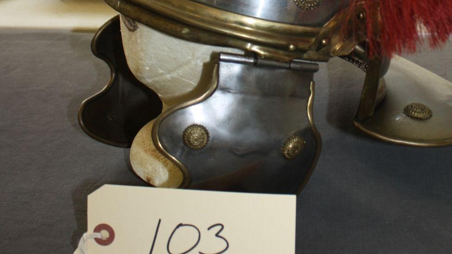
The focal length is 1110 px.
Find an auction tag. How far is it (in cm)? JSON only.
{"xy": [195, 241], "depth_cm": 67.3}
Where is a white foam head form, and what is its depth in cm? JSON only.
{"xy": [165, 82], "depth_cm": 72.4}
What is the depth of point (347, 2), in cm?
69.9
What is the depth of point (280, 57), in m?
0.678
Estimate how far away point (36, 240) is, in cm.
72.0
